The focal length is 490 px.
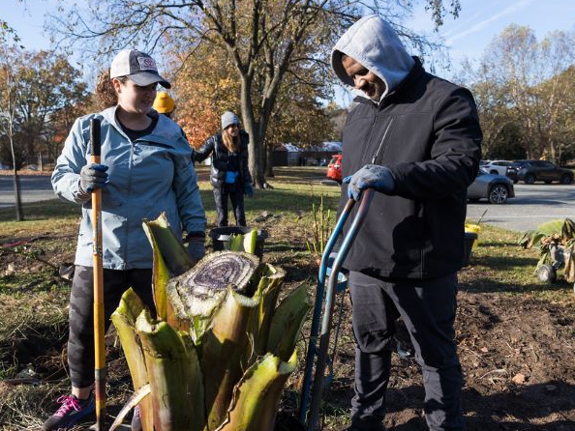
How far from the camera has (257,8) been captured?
1618 centimetres

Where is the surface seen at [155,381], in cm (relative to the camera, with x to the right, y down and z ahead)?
(-40, 51, 149)

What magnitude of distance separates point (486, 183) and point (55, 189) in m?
16.2

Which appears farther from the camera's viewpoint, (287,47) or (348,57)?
(287,47)

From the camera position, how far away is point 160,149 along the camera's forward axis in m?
2.54

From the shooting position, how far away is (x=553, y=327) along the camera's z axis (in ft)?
14.3

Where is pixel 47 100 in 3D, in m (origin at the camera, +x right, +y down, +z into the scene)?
(-18.62, -8.99, 38.36)

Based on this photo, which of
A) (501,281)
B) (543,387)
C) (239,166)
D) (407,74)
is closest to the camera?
(407,74)

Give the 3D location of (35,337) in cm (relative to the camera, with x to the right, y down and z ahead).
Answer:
(-191, 93, 372)

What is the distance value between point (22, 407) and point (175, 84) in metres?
27.6

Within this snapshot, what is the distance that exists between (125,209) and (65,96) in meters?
43.0

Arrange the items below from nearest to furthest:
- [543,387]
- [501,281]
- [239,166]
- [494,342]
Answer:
1. [543,387]
2. [494,342]
3. [501,281]
4. [239,166]

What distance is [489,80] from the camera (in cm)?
4432

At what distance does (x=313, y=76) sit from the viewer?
25.2 metres

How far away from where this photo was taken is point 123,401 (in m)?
2.91

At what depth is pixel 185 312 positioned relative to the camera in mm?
1585

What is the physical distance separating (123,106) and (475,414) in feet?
8.87

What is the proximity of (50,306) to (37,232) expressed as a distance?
190 inches

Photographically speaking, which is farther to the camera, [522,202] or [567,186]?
[567,186]

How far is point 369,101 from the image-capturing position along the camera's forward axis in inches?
94.6

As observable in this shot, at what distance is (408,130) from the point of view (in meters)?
2.16

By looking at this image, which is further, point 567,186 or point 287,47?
point 567,186

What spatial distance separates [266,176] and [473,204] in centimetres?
1800
